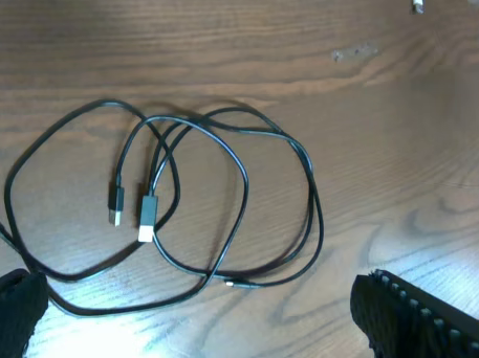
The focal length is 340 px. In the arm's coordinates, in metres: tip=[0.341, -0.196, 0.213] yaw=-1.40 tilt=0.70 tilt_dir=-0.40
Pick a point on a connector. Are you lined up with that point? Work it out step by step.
Connector: at (149, 202)
Spot straight below the gripper: (93, 234)
Gap right in the picture ≈ 0.042 m
Gap up in the picture ≈ 0.028 m
Picture right, in the arm's axes = (cos(yaw), sin(yaw)) = (cos(-1.40), sin(-1.40)) = (0.170, -0.985)
Picture up, in the arm's axes = (-sin(yaw), cos(yaw)) = (0.985, 0.170)
Move = gap right × picture right + gap up × picture up = 0.042 × (0.170, -0.985) + 0.028 × (0.985, 0.170) = (0.035, -0.037) m
New position = tip + move = (0.341, -0.196) + (0.035, -0.037) = (0.376, -0.233) m
Length of the move = √(0.035² + (-0.037)²) = 0.051 m
Lined up (within 0.02 m)? 0.051 ≥ 0.02, so no
